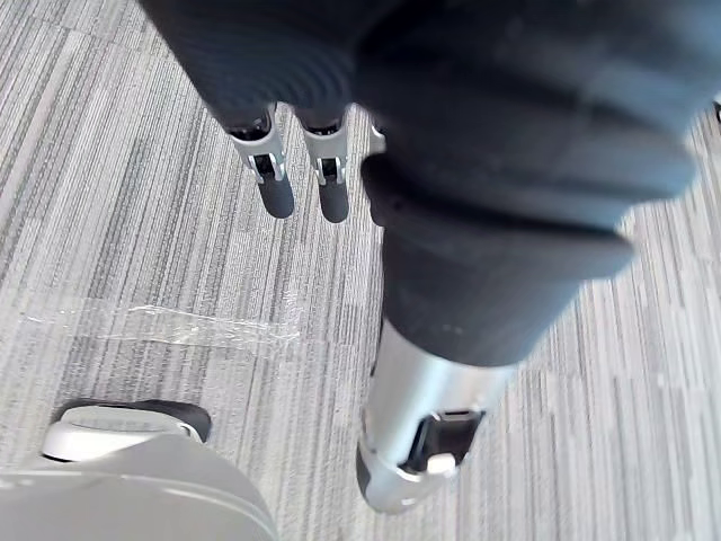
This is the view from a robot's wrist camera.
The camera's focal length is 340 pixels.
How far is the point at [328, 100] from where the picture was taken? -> 6.0 centimetres
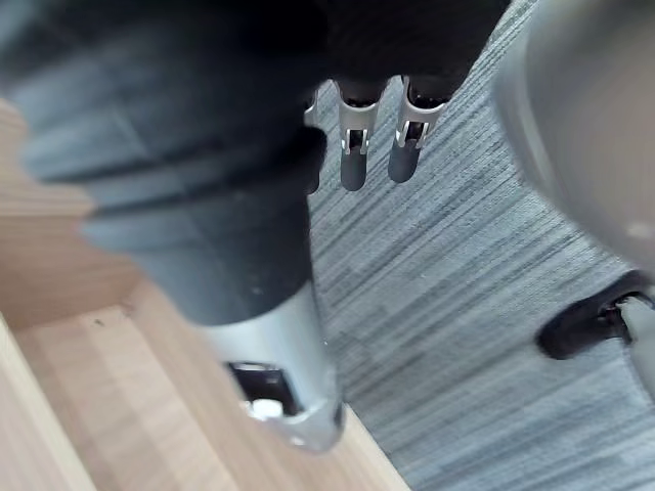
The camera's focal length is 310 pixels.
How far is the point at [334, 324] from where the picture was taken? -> 67.8 centimetres
